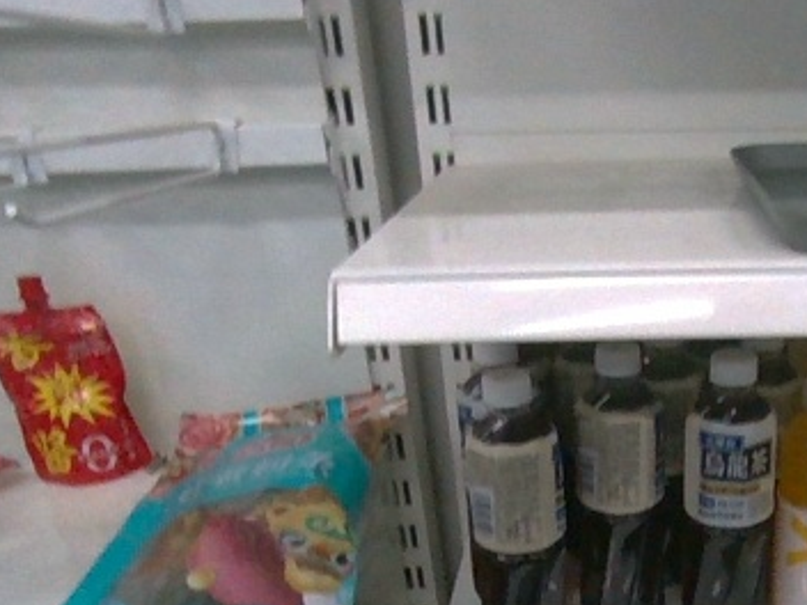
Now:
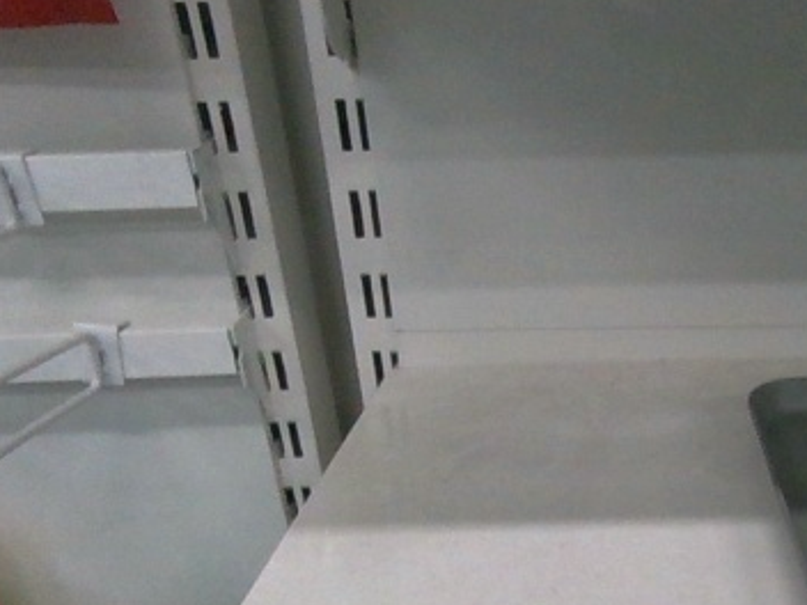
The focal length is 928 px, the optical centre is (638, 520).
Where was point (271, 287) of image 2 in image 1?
[354, 99]
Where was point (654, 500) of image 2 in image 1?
[659, 207]
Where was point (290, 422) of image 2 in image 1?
[363, 218]
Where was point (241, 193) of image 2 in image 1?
[333, 17]
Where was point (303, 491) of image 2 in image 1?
hidden
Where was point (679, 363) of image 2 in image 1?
[678, 163]
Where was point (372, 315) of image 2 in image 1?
[434, 121]
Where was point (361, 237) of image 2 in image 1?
[427, 54]
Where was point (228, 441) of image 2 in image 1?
[314, 233]
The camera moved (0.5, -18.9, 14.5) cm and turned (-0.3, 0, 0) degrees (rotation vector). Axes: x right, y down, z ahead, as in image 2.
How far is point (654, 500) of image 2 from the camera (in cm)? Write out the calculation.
Match in image 1: (659, 207)
Lens distortion: small
Corrected for the turn = (659, 207) rotated by (0.3, 0, 0) degrees = (659, 202)
Shift in y = 202 - 500 = -298 px
Pixels from centre = 202 - 520 = -318 px
Depth = (focal length * move down - pixels from centre * move ahead) / shift = (928 * (-18.9) - (-318) * 14.5) / (-298) = (-17539.2 - (-4611)) / (-298) = -12928.2 / (-298) = 43.4 cm
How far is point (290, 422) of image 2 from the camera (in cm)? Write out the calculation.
Match in image 1: (363, 218)
Lens distortion: small
Corrected for the turn = (363, 218) rotated by (0.3, 0, 0) degrees = (363, 213)
Shift in y = 213 - 422 = -209 px
Pixels from centre = 213 - 520 = -307 px
Depth = (focal length * move down - pixels from centre * move ahead) / shift = (928 * (-18.9) - (-307) * 14.5) / (-209) = (-17539.2 - (-4451.5)) / (-209) = -13087.7 / (-209) = 62.6 cm
